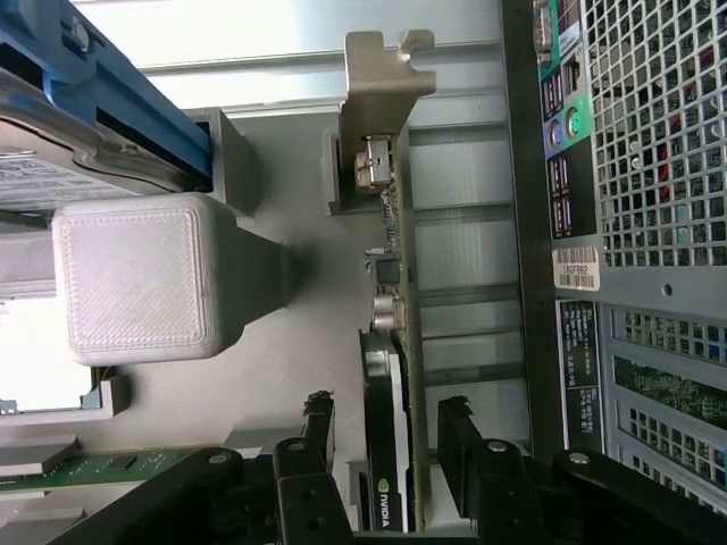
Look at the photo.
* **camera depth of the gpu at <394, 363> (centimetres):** 14.1
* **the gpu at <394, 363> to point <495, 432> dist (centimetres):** 11.1
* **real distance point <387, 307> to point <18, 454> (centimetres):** 18.4
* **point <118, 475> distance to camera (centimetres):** 19.0
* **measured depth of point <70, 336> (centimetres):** 7.4
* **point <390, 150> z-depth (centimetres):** 13.5
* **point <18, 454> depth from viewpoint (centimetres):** 19.8
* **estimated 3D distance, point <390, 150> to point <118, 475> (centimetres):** 17.6
